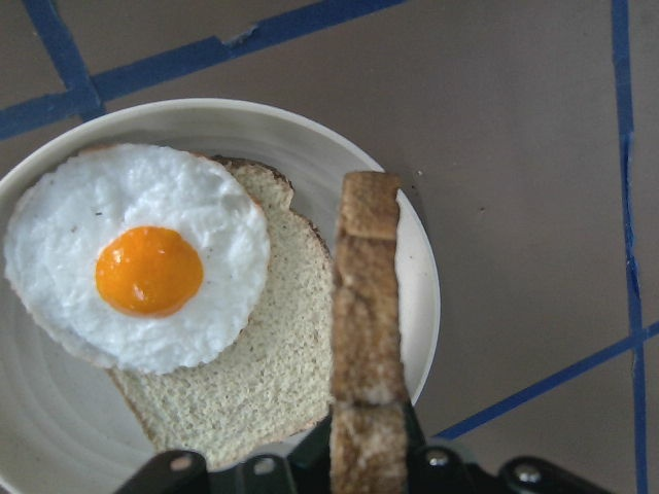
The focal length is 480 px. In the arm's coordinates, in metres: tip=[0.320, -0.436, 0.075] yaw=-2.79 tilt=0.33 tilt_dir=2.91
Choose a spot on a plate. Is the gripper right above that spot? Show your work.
Plate: pixel (72, 437)
Going straight down, the gripper lands at: (322, 343)
Error right in the image ≈ -0.110 m
Error up in the image ≈ -0.034 m
Image right, in the arm's axes = (cos(yaw), sin(yaw)) = (cos(-2.79), sin(-2.79)) = (-0.939, -0.344)
Image up, in the arm's axes = (-sin(yaw), cos(yaw)) = (0.344, -0.939)
Move = error right × image right + error up × image up = -0.110 × (-0.939, -0.344) + (-0.034) × (0.344, -0.939) = (0.092, 0.070) m
New position = tip + move = (0.320, -0.436) + (0.092, 0.070) = (0.412, -0.366) m
Distance to move = √(0.092² + 0.070²) = 0.116 m
Lined up (within 0.02 m)? 0.116 ≥ 0.02, so no
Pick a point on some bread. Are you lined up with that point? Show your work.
Bread: pixel (369, 391)
Going straight down, the gripper lands at: (322, 343)
Error right in the image ≈ -0.012 m (measured in the arm's xy plane; from this camera angle, the point appears right of the landing spot)
Error up in the image ≈ 0.034 m (measured in the arm's xy plane; from this camera angle, the point appears below the landing spot)
Image right, in the arm's axes = (cos(yaw), sin(yaw)) = (cos(-2.79), sin(-2.79)) = (-0.939, -0.344)
Image up, in the arm's axes = (-sin(yaw), cos(yaw)) = (0.344, -0.939)
Move = error right × image right + error up × image up = -0.012 × (-0.939, -0.344) + 0.034 × (0.344, -0.939) = (0.023, -0.028) m
New position = tip + move = (0.320, -0.436) + (0.023, -0.028) = (0.343, -0.464) m
Distance to move = √(0.023² + (-0.028)²) = 0.036 m
Lined up (within 0.02 m)? 0.036 ≥ 0.02, so no
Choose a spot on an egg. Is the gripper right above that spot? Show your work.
Egg: pixel (138, 244)
Going straight down, the gripper lands at: (322, 343)
Error right in the image ≈ -0.070 m
Error up in the image ≈ 0.056 m
Image right, in the arm's axes = (cos(yaw), sin(yaw)) = (cos(-2.79), sin(-2.79)) = (-0.939, -0.344)
Image up, in the arm's axes = (-sin(yaw), cos(yaw)) = (0.344, -0.939)
Move = error right × image right + error up × image up = -0.070 × (-0.939, -0.344) + 0.056 × (0.344, -0.939) = (0.085, -0.029) m
New position = tip + move = (0.320, -0.436) + (0.085, -0.029) = (0.405, -0.465) m
Distance to move = √(0.085² + (-0.029)²) = 0.090 m
Lined up (within 0.02 m)? 0.090 ≥ 0.02, so no
